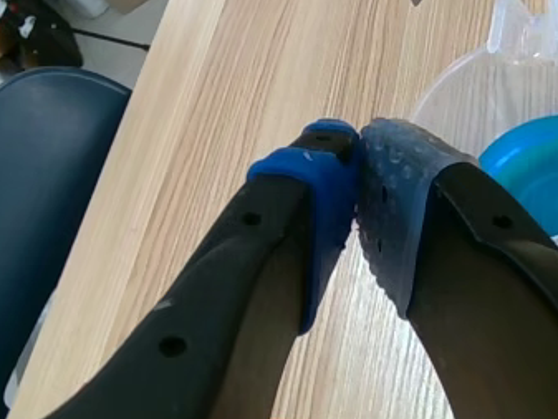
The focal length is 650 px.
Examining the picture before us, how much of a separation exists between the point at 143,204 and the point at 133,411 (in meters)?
0.414

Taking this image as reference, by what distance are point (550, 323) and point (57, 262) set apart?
1.696 feet

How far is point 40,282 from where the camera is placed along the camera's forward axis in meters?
0.537

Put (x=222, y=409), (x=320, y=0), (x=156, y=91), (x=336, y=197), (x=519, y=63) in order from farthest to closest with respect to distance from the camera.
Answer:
1. (x=156, y=91)
2. (x=320, y=0)
3. (x=519, y=63)
4. (x=336, y=197)
5. (x=222, y=409)

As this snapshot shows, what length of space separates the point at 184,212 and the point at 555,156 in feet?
0.807

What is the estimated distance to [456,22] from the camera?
0.383m

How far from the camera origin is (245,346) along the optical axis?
0.252 feet

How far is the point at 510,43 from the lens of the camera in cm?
25.6

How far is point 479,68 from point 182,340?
8.61 inches

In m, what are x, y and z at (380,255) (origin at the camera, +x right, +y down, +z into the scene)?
(0.019, 0.009, 0.124)

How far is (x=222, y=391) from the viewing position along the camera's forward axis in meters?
0.068

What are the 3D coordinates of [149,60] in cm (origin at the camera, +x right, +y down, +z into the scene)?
(-11.0, -12.7, 55.0)

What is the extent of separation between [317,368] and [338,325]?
24mm

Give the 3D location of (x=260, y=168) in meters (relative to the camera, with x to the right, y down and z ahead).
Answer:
(-0.003, -0.007, 0.106)

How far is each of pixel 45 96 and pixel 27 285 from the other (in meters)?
0.152

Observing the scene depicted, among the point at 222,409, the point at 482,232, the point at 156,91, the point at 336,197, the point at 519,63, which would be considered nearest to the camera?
the point at 222,409

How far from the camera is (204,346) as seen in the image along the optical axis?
7.0 cm

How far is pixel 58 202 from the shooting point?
53.3 centimetres

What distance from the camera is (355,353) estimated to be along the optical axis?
326mm

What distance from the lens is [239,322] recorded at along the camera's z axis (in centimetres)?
7.4

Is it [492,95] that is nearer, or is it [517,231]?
[517,231]

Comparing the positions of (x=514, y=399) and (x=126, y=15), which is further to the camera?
(x=126, y=15)

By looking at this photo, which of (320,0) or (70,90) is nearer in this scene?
(320,0)
